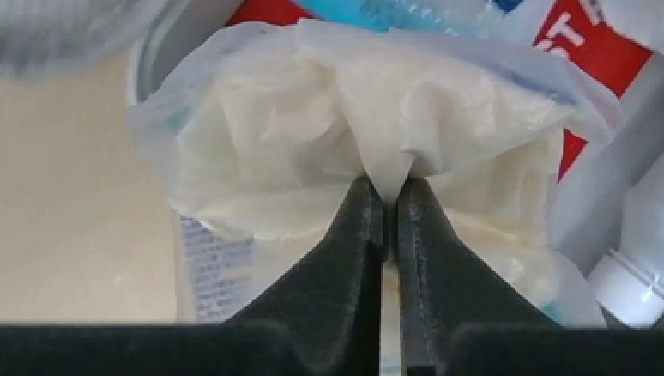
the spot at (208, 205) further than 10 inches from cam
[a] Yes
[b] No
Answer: [b]
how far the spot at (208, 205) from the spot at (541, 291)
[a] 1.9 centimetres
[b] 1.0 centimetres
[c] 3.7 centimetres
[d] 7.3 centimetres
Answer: [d]
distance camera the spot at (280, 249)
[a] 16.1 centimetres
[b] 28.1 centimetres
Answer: [a]
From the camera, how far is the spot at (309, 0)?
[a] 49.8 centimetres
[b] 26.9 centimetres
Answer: [b]
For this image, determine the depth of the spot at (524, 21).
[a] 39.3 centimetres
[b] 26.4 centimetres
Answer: [b]
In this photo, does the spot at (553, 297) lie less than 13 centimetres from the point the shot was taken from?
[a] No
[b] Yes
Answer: [a]
